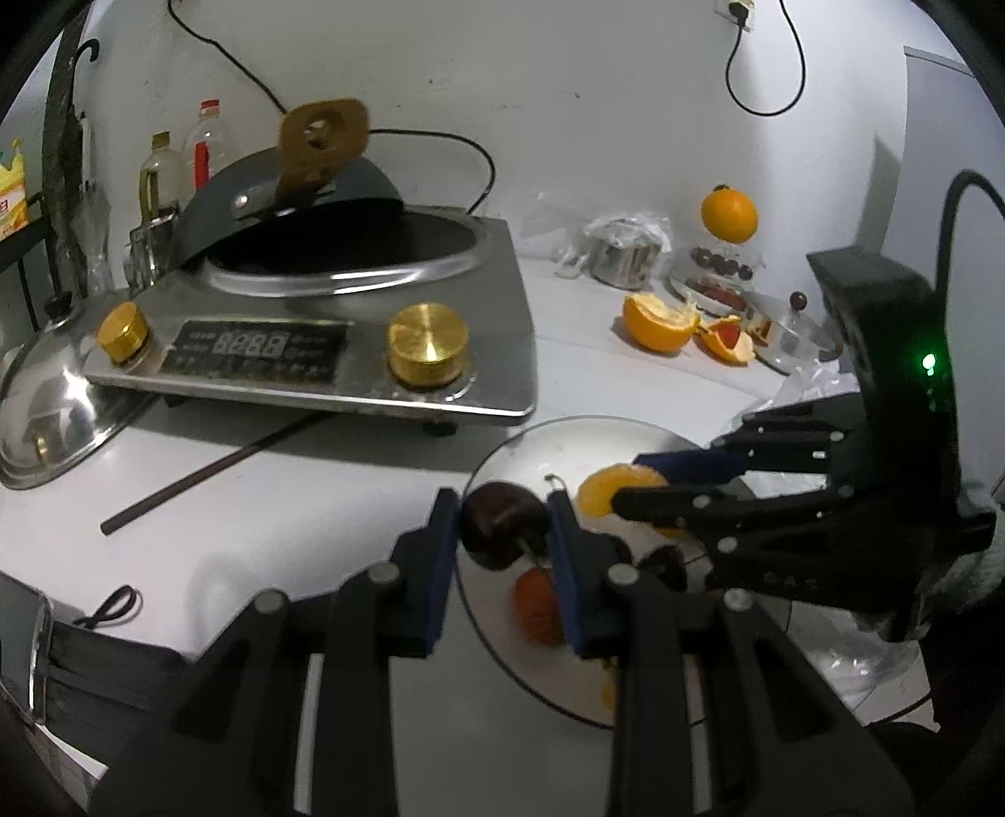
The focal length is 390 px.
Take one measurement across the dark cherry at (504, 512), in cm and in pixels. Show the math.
Real size ≈ 2.7 cm
Opposite edges: (504, 481), (504, 569)
Size in pixels = 569 - 481 = 88 px
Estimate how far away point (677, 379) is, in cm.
36.5
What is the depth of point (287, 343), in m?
0.189
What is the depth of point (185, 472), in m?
0.186
